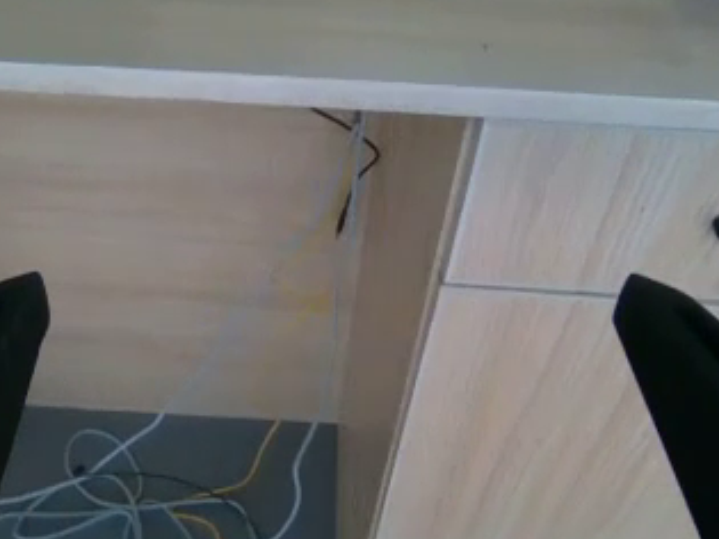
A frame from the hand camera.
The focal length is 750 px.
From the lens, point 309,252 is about 1124 millimeters away.
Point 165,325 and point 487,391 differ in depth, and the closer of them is point 487,391.
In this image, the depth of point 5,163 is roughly 1005 millimeters.
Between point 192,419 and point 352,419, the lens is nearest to point 352,419.
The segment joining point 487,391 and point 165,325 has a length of 739 millimeters.
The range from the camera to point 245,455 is 1301 millimeters.
